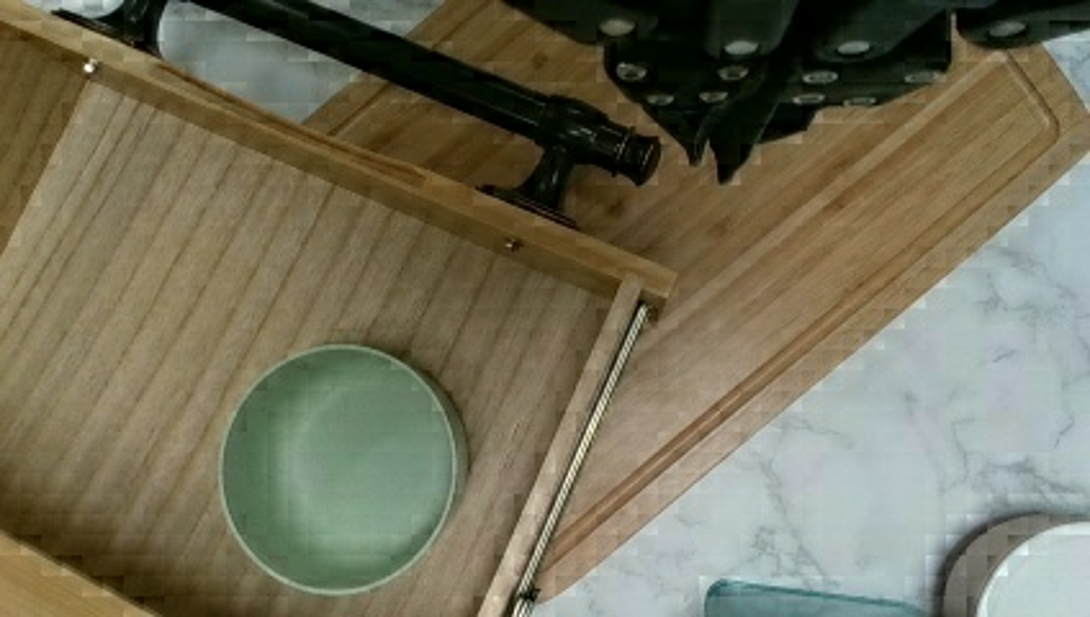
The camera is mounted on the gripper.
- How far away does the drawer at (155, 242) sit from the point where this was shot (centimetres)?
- I'd estimate 44.2 centimetres.
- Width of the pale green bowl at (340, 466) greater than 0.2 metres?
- No
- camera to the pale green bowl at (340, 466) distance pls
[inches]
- The camera is 16.3 inches from the pale green bowl at (340, 466).
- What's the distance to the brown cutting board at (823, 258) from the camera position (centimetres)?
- Around 42.6 centimetres.
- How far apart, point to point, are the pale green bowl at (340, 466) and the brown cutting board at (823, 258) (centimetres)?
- It's about 27.9 centimetres.
